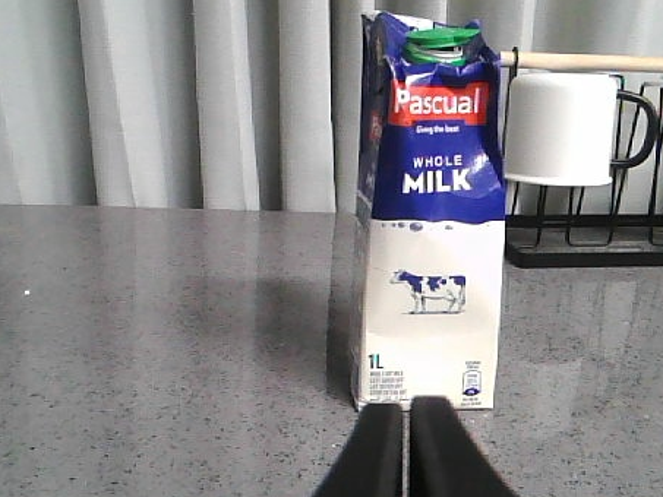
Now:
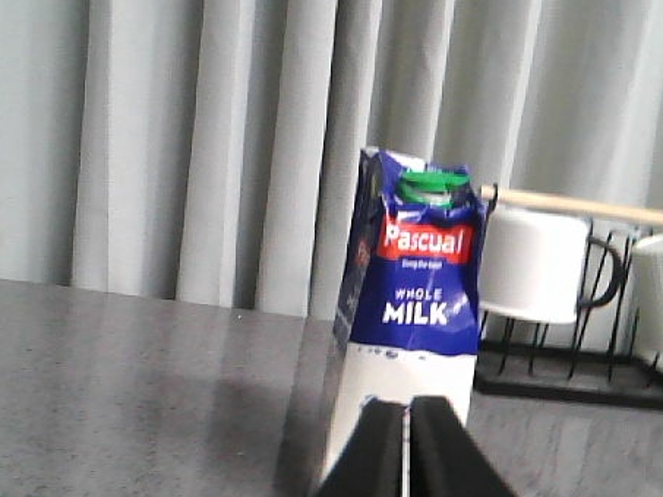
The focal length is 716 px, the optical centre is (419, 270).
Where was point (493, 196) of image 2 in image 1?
[514, 61]
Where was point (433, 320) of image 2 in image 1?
[457, 187]
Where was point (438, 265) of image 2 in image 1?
[455, 128]
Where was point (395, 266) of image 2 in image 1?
[410, 133]
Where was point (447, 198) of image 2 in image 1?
[458, 53]
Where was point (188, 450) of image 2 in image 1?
[230, 347]
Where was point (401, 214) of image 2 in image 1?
[410, 76]
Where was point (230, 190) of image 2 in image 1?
[240, 89]
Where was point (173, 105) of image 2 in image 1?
[168, 5]
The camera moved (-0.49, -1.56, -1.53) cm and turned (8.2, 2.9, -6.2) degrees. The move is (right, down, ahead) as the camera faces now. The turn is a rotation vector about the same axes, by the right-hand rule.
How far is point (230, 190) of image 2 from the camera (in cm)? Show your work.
In image 1: (240, 89)
Lens distortion: small
With the camera's turn undone = (240, 89) rotated by (-8.2, -2.9, 6.2) degrees = (221, 173)
Disparity in y = 173 - 190 = -17 px
Pixels from centre = 173 - 270 = -97 px
Depth = (focal length * move down - pixels from centre * move ahead) / disparity = (716 * (-1.56) - (-97) * (-1.53)) / (-17) = (-1116.96 - 148.41) / (-17) = -1265.37 / (-17) = 74.4 cm
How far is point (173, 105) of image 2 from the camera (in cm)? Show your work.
In image 1: (168, 5)
Lens distortion: small
With the camera's turn undone = (168, 5) rotated by (-8.2, -2.9, 6.2) degrees = (163, 86)
Disparity in y = 86 - 105 = -19 px
Pixels from centre = 86 - 270 = -184 px
Depth = (focal length * move down - pixels from centre * move ahead) / disparity = (716 * (-1.56) - (-184) * (-1.53)) / (-19) = (-1116.96 - 281.52) / (-19) = -1398.48 / (-19) = 73.6 cm
